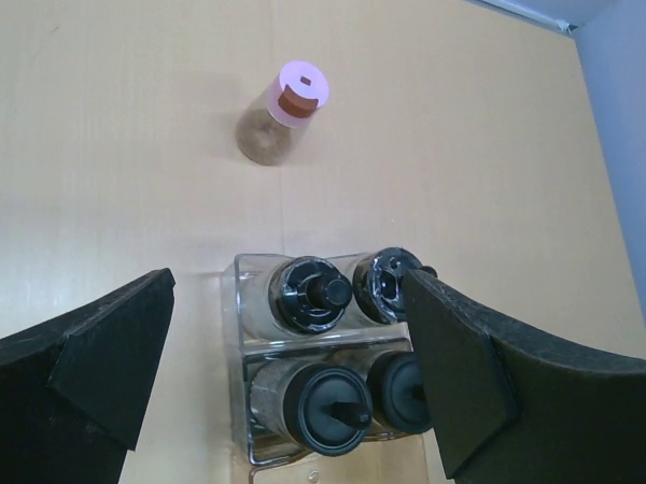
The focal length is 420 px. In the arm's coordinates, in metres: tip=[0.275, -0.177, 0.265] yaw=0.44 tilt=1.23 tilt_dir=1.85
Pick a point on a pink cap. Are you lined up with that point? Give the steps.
Pink cap: pixel (297, 91)
Going straight down, the gripper lands at: (180, 331)
Error right in the picture ≈ 0.062 m
Error up in the picture ≈ 0.188 m
Picture right, in the arm's axes = (cos(yaw), sin(yaw)) = (cos(0.44), sin(0.44)) = (0.905, 0.426)
Picture up, in the arm's axes = (-sin(yaw), cos(yaw)) = (-0.426, 0.905)
Move = error right · picture right + error up · picture up = 0.062 · (0.905, 0.426) + 0.188 · (-0.426, 0.905) = (-0.024, 0.197) m
New position = tip + move = (0.275, -0.177) + (-0.024, 0.197) = (0.251, 0.020) m
Distance to move = √((-0.024)² + 0.197²) = 0.198 m
Lined up (within 0.02 m)? 0.198 ≥ 0.02, so no
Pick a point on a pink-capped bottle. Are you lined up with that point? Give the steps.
Pink-capped bottle: pixel (274, 123)
Going straight down, the gripper lands at: (180, 331)
Error right in the picture ≈ 0.056 m
Error up in the picture ≈ 0.179 m
Picture right, in the arm's axes = (cos(yaw), sin(yaw)) = (cos(0.44), sin(0.44)) = (0.905, 0.426)
Picture up, in the arm's axes = (-sin(yaw), cos(yaw)) = (-0.426, 0.905)
Move = error right · picture right + error up · picture up = 0.056 · (0.905, 0.426) + 0.179 · (-0.426, 0.905) = (-0.026, 0.186) m
New position = tip + move = (0.275, -0.177) + (-0.026, 0.186) = (0.249, 0.009) m
Distance to move = √((-0.026)² + 0.186²) = 0.188 m
Lined up (within 0.02 m)? 0.188 ≥ 0.02, so no
